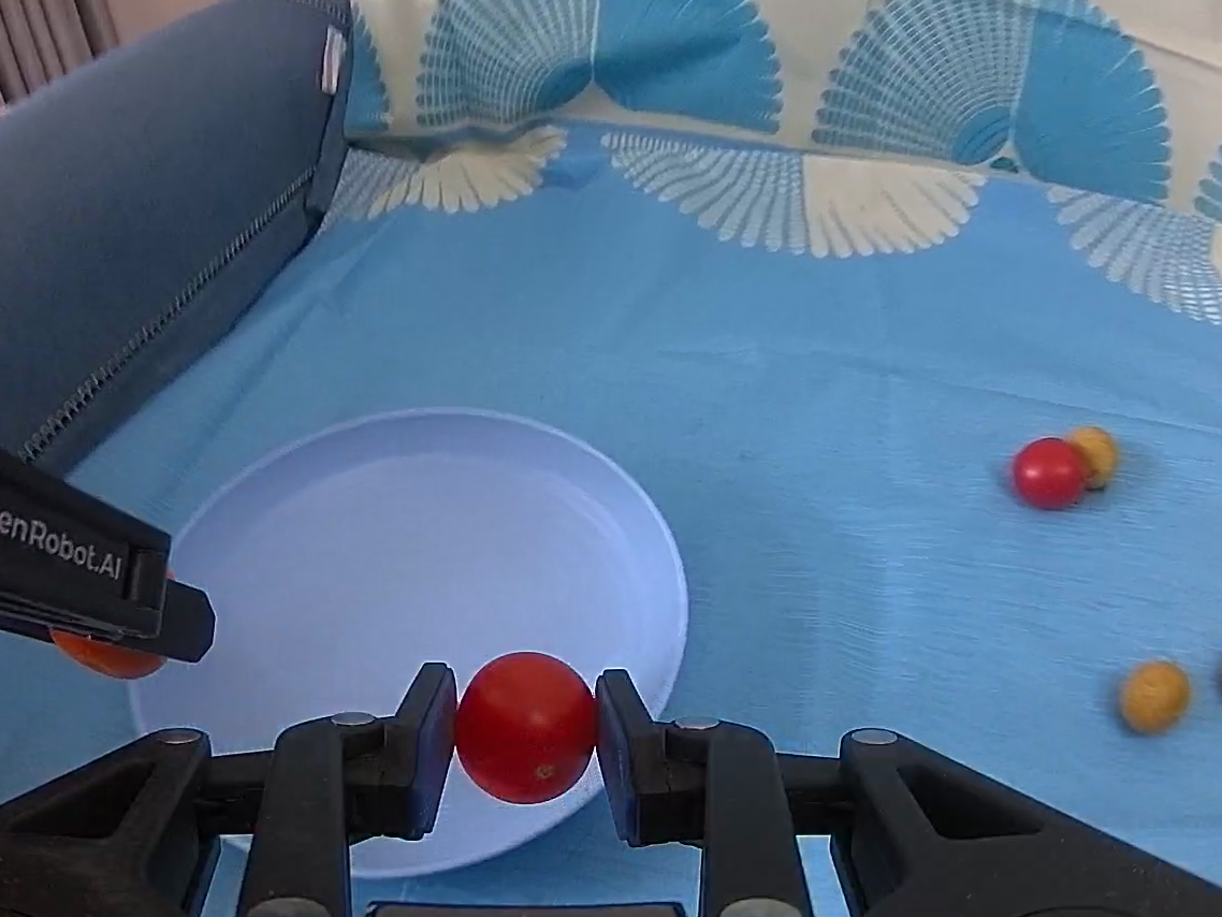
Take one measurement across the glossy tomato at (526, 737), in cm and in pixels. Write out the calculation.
Physical span ≈ 2.7 cm
Endpoints: (526, 652), (526, 804)
Apparent span = 804 − 652 = 152 px
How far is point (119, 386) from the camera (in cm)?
39.4
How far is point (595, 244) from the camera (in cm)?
46.2
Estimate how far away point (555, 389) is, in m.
0.380
